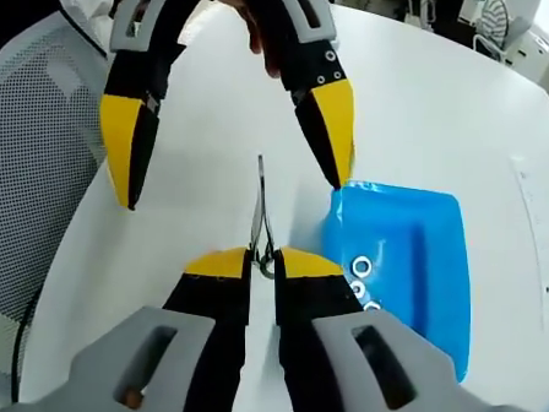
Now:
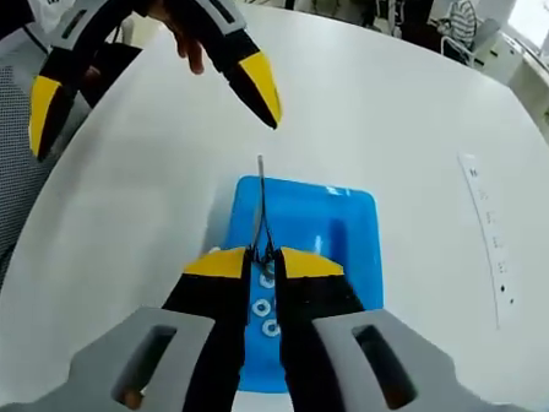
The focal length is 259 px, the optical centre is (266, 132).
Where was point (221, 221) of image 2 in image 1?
[303, 229]
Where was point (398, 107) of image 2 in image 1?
[455, 107]
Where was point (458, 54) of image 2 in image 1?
[491, 54]
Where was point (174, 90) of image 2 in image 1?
[234, 84]
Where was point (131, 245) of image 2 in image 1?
hidden
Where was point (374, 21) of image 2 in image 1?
[405, 18]
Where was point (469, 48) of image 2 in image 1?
[501, 47]
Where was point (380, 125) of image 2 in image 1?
[442, 126]
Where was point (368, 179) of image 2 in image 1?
[438, 181]
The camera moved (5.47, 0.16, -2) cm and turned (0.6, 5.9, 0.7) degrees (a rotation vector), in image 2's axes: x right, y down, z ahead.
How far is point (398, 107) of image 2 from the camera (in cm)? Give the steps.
In image 1: (455, 107)
Lens distortion: too large to triangulate
Depth ≈ 41.1 cm
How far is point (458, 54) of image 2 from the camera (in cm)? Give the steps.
In image 1: (491, 54)
Lens distortion: too large to triangulate
Depth ≈ 154.2 cm
